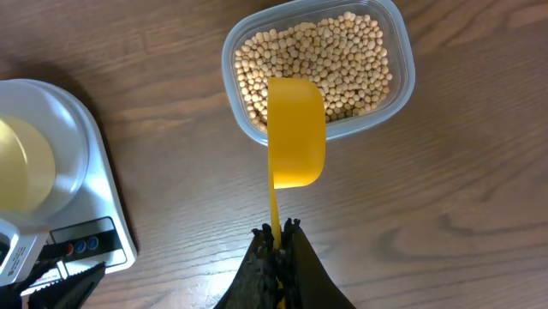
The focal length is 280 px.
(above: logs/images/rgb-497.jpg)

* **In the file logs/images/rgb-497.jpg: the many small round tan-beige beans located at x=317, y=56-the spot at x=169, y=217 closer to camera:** The many small round tan-beige beans located at x=317, y=56
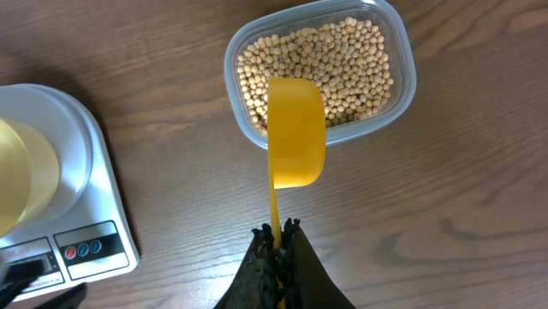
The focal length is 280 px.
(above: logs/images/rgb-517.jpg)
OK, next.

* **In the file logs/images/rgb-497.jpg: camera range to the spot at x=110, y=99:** 30.6 centimetres
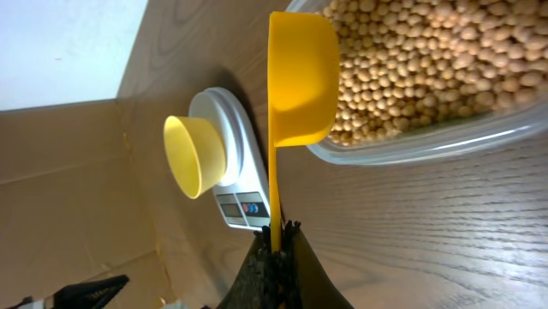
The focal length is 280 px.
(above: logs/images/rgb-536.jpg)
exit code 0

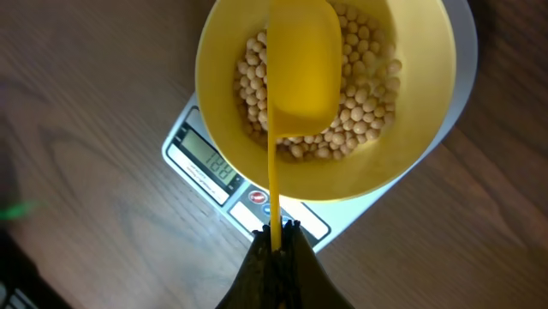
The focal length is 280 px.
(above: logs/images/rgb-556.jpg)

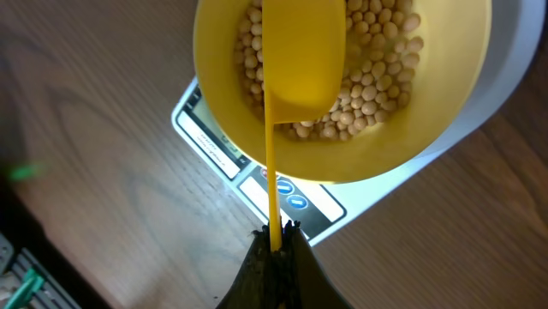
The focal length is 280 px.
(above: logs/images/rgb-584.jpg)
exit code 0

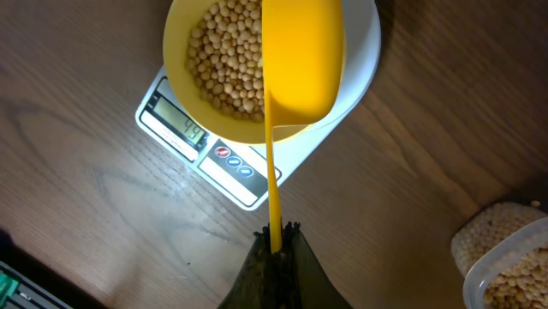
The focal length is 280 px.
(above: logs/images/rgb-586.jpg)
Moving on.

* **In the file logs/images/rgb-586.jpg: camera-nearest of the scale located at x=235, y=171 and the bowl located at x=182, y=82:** The bowl
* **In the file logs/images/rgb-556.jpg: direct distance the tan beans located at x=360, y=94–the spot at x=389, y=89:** 1.7 centimetres
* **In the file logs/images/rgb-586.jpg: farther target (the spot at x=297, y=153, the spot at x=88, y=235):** The spot at x=88, y=235
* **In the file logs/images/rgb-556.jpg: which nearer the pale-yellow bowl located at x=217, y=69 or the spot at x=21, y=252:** The pale-yellow bowl located at x=217, y=69
